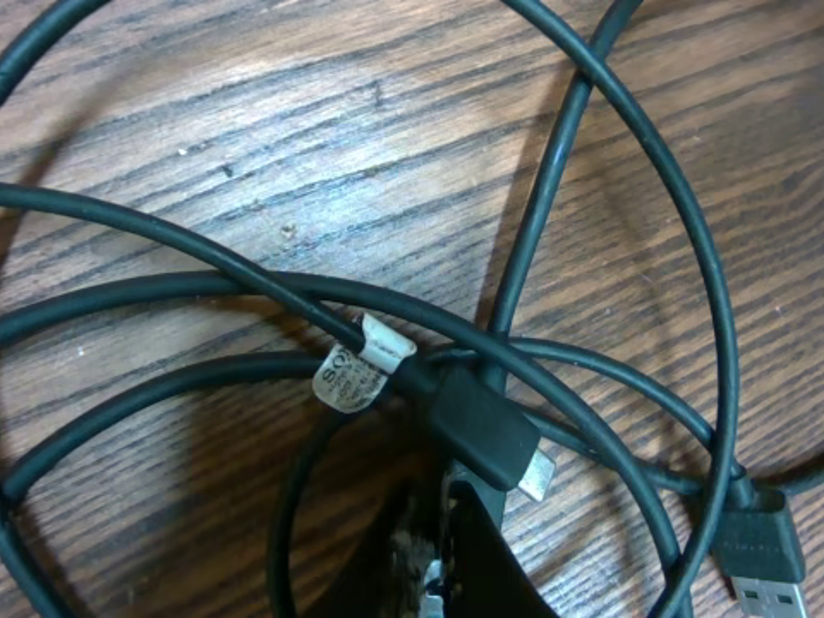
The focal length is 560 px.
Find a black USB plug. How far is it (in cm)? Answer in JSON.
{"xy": [757, 550], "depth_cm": 11.3}
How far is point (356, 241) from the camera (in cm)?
10.4
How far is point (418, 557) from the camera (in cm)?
9.1
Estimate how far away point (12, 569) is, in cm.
8.3
